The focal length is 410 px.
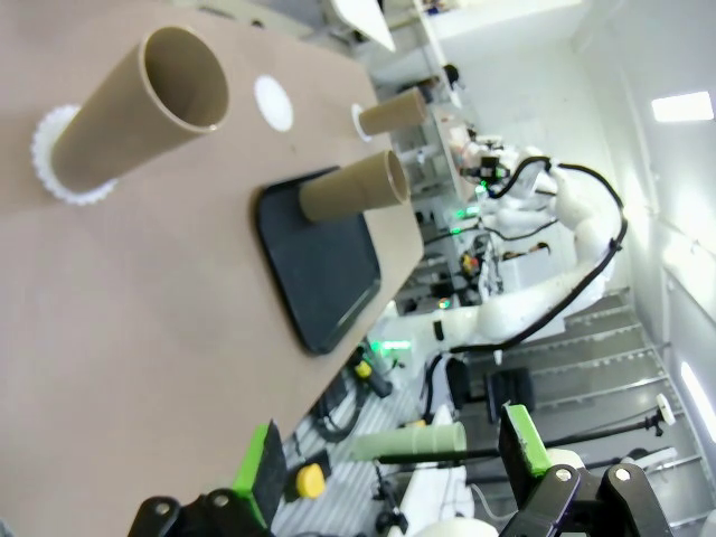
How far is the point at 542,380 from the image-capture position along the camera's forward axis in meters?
3.73

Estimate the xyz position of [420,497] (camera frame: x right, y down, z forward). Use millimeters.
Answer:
(182, 647, 1054)

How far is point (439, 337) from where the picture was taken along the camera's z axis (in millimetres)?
1040

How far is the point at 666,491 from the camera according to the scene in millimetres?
2285

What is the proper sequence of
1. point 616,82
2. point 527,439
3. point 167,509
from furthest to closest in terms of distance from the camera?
point 616,82, point 527,439, point 167,509

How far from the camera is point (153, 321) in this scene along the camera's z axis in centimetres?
35.0

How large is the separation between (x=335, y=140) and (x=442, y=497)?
113.9cm

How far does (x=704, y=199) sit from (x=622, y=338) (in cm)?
193.2

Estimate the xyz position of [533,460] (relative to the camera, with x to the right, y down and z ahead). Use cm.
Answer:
(4.5, 4.8, 9.1)

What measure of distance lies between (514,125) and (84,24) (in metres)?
4.72

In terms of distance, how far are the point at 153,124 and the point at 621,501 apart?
283 mm

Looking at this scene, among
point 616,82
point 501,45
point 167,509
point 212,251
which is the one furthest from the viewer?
point 501,45

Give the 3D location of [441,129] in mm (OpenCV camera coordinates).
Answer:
(467, -812, 2144)

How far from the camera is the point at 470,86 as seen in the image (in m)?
4.26

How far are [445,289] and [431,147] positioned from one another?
956mm

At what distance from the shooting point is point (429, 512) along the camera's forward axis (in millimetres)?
1086

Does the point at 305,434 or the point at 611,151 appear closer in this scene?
the point at 305,434

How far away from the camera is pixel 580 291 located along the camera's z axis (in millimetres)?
885

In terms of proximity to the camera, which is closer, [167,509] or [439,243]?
[167,509]

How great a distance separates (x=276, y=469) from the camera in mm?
115

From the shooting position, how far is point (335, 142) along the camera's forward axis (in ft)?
2.61

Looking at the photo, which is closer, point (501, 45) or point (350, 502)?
point (350, 502)

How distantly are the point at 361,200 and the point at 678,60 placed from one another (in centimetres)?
333.6
